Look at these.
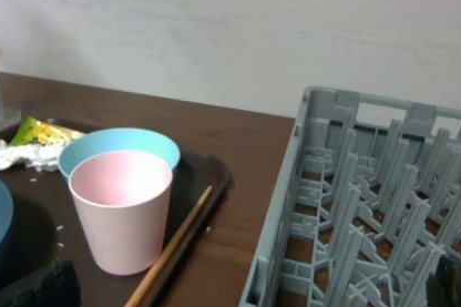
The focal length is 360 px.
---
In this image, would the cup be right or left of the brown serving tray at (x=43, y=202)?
Right.

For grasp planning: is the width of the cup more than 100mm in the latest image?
No.

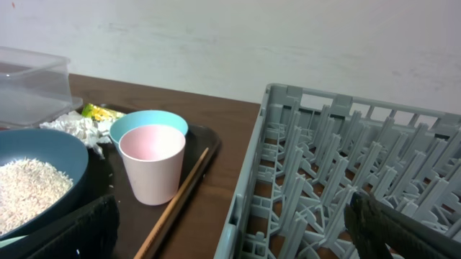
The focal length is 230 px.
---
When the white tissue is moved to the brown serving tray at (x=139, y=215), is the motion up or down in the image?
Down.

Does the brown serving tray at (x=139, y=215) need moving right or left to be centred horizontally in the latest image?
Right.

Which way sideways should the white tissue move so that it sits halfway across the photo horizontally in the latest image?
Right.

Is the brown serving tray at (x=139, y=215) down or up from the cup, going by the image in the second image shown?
Down.

